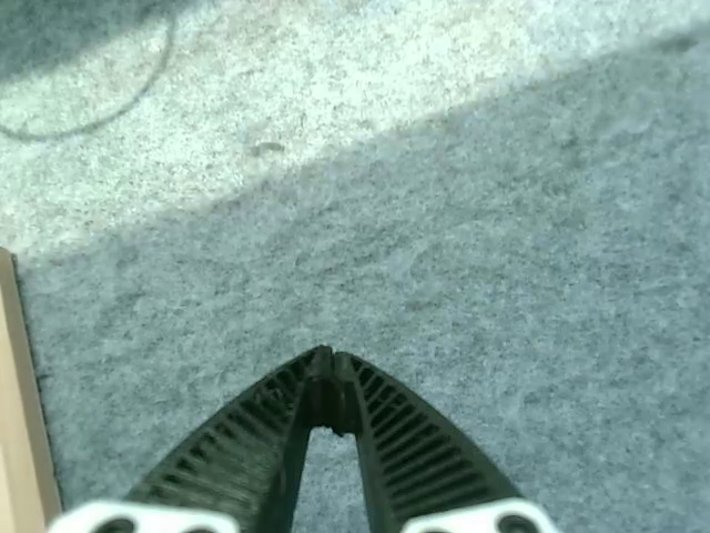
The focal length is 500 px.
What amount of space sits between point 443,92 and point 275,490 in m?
0.149

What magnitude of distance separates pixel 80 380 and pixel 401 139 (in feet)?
0.457

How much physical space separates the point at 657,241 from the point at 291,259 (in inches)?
4.75

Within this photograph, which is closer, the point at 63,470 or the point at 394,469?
the point at 394,469

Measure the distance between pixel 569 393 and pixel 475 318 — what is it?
3.6 centimetres

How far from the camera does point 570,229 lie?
0.166 metres

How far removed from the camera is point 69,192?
191 millimetres

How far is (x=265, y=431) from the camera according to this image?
94 millimetres

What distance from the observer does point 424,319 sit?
0.164 m

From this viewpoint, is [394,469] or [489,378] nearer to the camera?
[394,469]

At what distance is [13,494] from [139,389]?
1.89 inches

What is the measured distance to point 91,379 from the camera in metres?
0.171

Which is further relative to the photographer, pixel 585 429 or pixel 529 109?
pixel 529 109

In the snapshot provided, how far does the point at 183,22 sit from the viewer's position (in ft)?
0.677

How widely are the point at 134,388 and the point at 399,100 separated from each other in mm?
137

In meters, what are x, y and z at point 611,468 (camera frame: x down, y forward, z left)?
(0.059, 0.147, -0.071)

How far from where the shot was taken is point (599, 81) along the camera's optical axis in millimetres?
179

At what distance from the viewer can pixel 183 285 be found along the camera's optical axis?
0.577 feet

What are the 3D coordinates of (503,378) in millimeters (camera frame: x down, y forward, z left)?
(35, 156, -42)

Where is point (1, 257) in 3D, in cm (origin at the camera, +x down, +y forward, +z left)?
(-0.4, 18.0, 13.1)

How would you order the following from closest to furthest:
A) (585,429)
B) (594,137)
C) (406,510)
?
1. (406,510)
2. (585,429)
3. (594,137)

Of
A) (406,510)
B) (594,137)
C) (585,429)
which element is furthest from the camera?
(594,137)

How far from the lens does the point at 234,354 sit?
0.168 meters
